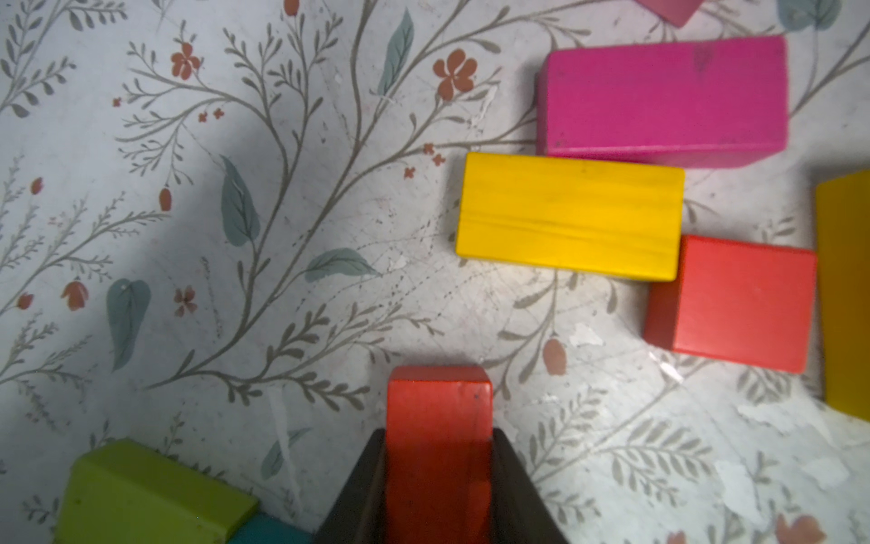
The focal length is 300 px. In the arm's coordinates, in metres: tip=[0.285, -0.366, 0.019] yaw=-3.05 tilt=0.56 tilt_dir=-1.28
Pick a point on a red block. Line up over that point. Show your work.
Red block: at (438, 415)
Spot straight below the gripper: (434, 443)
Error right in the picture ≈ 0.002 m
Error up in the picture ≈ 0.014 m
Picture right, in the arm's axes = (cos(yaw), sin(yaw)) = (cos(-3.05), sin(-3.05)) = (-0.996, -0.091)
Picture up, in the arm's axes = (-sin(yaw), cos(yaw)) = (0.091, -0.996)
Move = error right × picture right + error up × picture up = 0.002 × (-0.996, -0.091) + 0.014 × (0.091, -0.996) = (-0.001, -0.014) m
Target = tip + move = (0.285, -0.366) + (-0.001, -0.014) = (0.284, -0.380) m
Distance to move = √((-0.001)² + (-0.014)²) = 0.014 m
Already lined up (within 0.02 m)? 0.014 < 0.02, so yes
